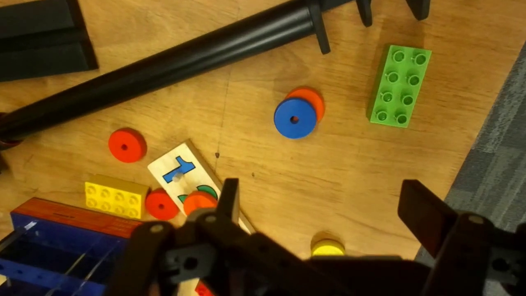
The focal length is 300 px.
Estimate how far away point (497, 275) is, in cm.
11.3
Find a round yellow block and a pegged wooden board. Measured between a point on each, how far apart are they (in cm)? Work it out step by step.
Round yellow block: pixel (327, 247), depth ≈ 32.1 cm
Pegged wooden board: pixel (181, 163), depth ≈ 30.8 cm
Offset across the image ≈ 17.6 cm
Depth offset = 32.1 - 30.8 = 1.3 cm
Distance = sqrt(offset across the image^2 + depth offset^2) = sqrt(17.6^2 + 1.3^2) = 17.6 cm
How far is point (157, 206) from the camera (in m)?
0.335
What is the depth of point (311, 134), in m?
0.286
